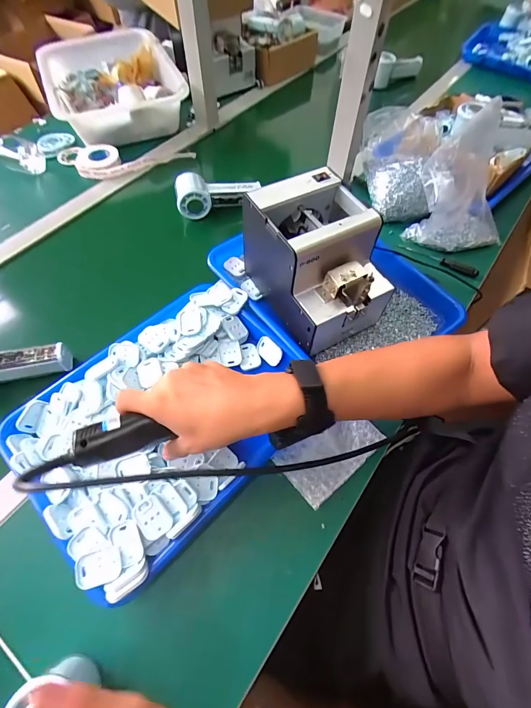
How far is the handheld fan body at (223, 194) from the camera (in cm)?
60.5
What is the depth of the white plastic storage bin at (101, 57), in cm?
72.6
